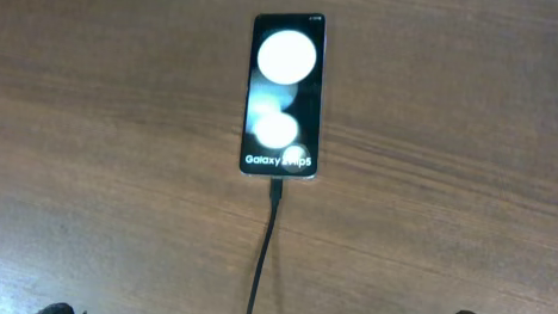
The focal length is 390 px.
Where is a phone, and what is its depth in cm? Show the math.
Location: (284, 96)
Opposite edges: (247, 91), (321, 96)
Size in the image = sqrt((321 - 247)^2 + (96 - 91)^2) = 74 px
True size: about 7.0 cm
Depth = focal length * true size / size in the image = 390 * 7.0 / 74 = 36.9 cm
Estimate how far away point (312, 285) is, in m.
0.33
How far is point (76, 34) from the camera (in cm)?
42.1
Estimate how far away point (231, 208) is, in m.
0.35
